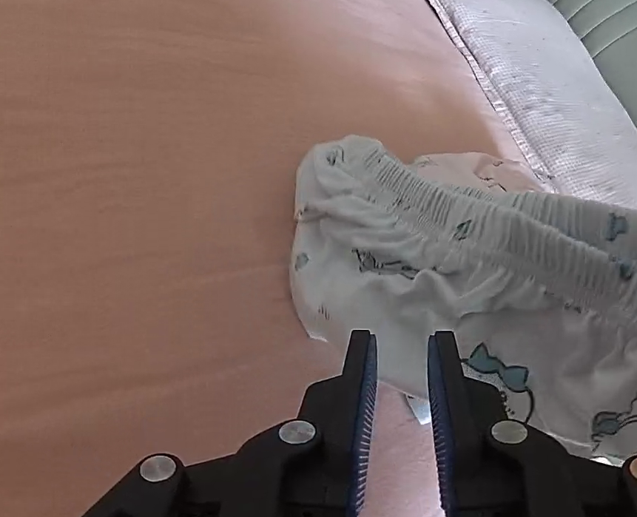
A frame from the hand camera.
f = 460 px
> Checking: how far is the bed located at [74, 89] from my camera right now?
Looking through the camera, the bed located at [74, 89] is about 23.9 cm away.
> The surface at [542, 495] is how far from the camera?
The depth of the surface at [542, 495] is 5.8 cm.
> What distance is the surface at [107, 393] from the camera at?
The camera's distance to the surface at [107, 393] comes out to 19.2 cm.
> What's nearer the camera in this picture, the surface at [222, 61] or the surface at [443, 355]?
In the comparison between the surface at [222, 61] and the surface at [443, 355], the closer to the camera is the surface at [443, 355].
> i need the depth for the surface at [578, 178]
The distance from the camera to the surface at [578, 178] is 51.2 cm.
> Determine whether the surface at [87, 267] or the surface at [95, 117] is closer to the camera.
Of the surface at [87, 267] and the surface at [95, 117], the shallower in depth is the surface at [87, 267].
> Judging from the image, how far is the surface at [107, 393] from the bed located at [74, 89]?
The distance from the surface at [107, 393] to the bed located at [74, 89] is 17.5 cm.
